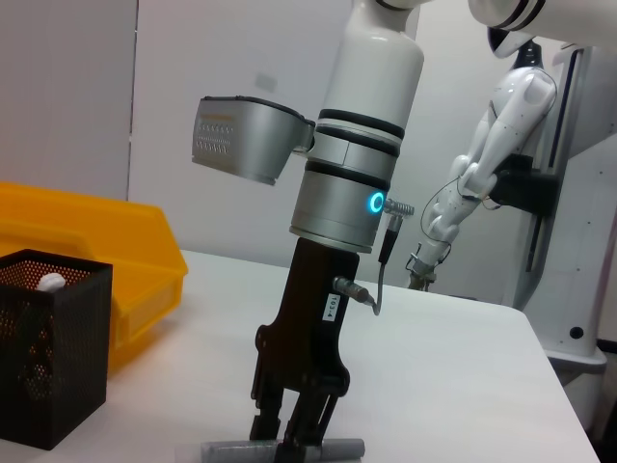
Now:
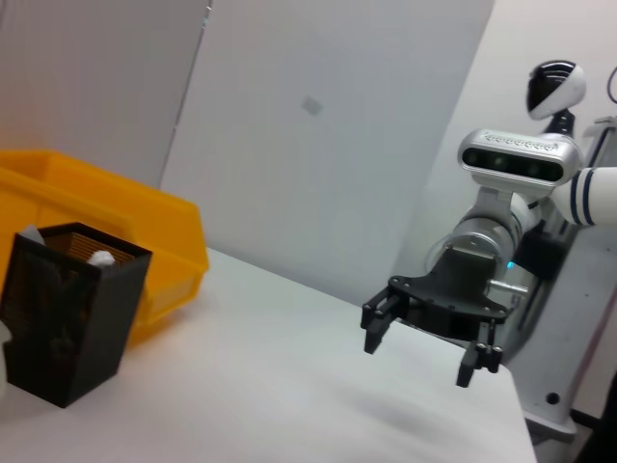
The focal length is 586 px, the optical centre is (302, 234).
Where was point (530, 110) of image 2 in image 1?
[495, 49]
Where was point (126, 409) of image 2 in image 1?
[118, 438]
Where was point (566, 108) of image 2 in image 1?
[530, 39]
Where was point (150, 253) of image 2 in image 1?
[111, 266]
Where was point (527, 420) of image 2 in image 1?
[554, 359]
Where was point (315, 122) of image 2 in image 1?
[273, 100]
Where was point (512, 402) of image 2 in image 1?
[533, 344]
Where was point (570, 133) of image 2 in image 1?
[539, 64]
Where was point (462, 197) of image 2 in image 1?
[445, 152]
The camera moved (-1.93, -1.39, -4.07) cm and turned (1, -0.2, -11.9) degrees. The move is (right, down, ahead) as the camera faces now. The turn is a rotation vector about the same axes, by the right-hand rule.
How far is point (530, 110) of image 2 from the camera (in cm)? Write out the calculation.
Same point in image 1: (495, 49)
Lens distortion: small
With the camera's turn undone = (495, 49) rotated by (-1, 0.2, 11.9) degrees = (529, 104)
Shift in y = 104 - 110 = -6 px, too small to triangulate
Estimated depth ~ 205.9 cm
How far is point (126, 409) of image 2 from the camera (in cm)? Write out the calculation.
Same point in image 1: (118, 438)
Lens distortion: small
With the camera's turn undone = (118, 438) rotated by (-1, 0.2, 11.9) degrees = (80, 407)
Shift in x = 80 - 126 = -46 px
Pixels from centre = 80 - 302 = -222 px
Depth = (focal length * move right - pixels from centre * move ahead) / shift = (586 * (-1.93) - (-222) * (-4.07)) / (-46) = (-1130.98 - 903.54) / (-46) = -2034.52 / (-46) = 44.2 cm
